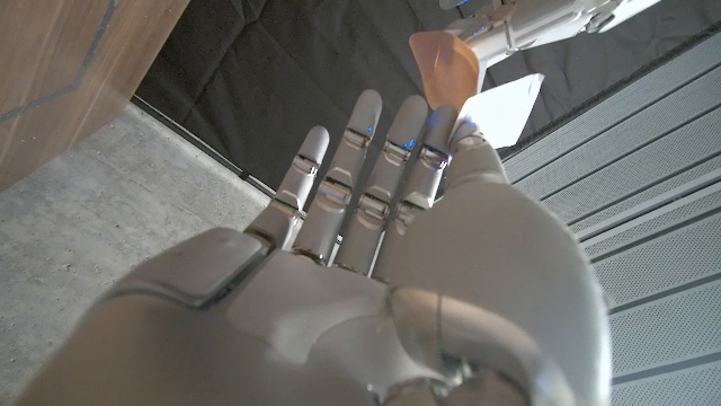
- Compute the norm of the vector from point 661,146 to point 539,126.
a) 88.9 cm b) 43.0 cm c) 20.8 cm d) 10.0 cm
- a) 88.9 cm
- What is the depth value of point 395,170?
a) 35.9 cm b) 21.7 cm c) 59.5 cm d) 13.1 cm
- d) 13.1 cm
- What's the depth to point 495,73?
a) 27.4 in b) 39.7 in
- a) 27.4 in
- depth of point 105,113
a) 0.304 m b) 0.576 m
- b) 0.576 m
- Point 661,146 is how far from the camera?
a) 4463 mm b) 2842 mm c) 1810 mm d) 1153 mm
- d) 1153 mm
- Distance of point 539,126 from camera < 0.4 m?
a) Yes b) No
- b) No
